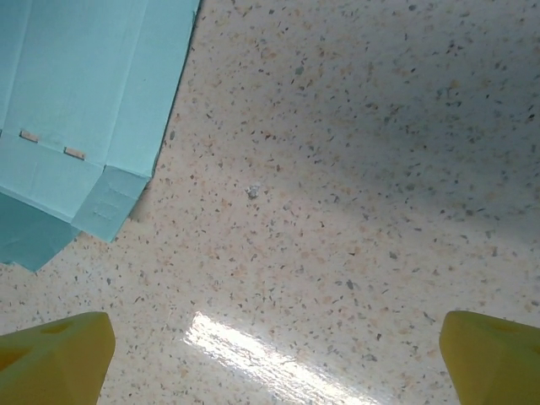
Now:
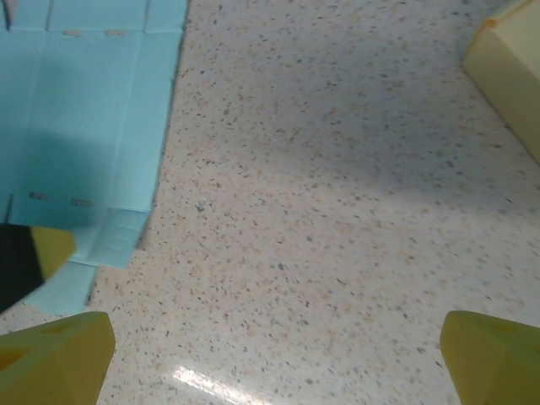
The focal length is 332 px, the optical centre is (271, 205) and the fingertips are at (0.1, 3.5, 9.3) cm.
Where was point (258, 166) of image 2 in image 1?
[335, 150]
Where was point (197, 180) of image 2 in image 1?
[250, 157]
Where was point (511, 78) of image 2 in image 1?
out of view
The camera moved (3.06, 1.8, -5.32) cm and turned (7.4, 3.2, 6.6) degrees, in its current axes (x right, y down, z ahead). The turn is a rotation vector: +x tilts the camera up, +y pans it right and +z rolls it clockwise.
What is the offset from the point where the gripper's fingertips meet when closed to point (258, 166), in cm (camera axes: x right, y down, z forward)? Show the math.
In image 1: (335, 150)
Lens distortion: small
Corrected for the turn = (335, 150) rotated by (-7.4, -3.2, -6.6) degrees = (311, 188)
Disparity in x = 311 - 258 = 53 px
Pixels from centre = 311 - 271 = 40 px
Depth = (focal length × move right - pixels from centre × move ahead) / disparity = (332 × 3.06 - 40 × (-5.32)) / 53 = (1015.92 - (-212.8)) / 53 = 1228.72 / 53 = 23.2 cm
Right of the camera = (x - centre x) × depth / focal length = (258 - 271) × 23.2 / 332 = -0.9 cm
Down from the camera = (y - centre y) × depth / focal length = (166 - 205) × 23.2 / 332 = -2.7 cm
From the fingertips = (right, down, depth) - fingertips = (-0.9, -2.7, 23.2) - (0.1, 3.5, 9.3) = (-1.0, -6.2, 13.9) cm
Would the fingertips close on that exact spot? no
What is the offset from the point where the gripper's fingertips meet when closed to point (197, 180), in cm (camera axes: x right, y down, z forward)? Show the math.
In image 1: (250, 157)
Lens distortion: small
Corrected for the turn = (250, 157) rotated by (-7.4, -3.2, -6.6) degrees = (229, 204)
Disparity in x = 229 - 197 = 32 px
Pixels from centre = 229 - 271 = -42 px
Depth = (focal length × move right - pixels from centre × move ahead) / disparity = (332 × 3.06 - (-42) × (-5.32)) / 32 = (1015.92 - 223.44) / 32 = 792.48 / 32 = 24.8 cm
Right of the camera = (x - centre x) × depth / focal length = (197 - 271) × 24.8 / 332 = -5.5 cm
Down from the camera = (y - centre y) × depth / focal length = (180 - 205) × 24.8 / 332 = -1.9 cm
From the fingertips = (right, down, depth) - fingertips = (-5.5, -1.9, 24.8) - (0.1, 3.5, 9.3) = (-5.6, -5.4, 15.5) cm
Would the fingertips close on that exact spot? no
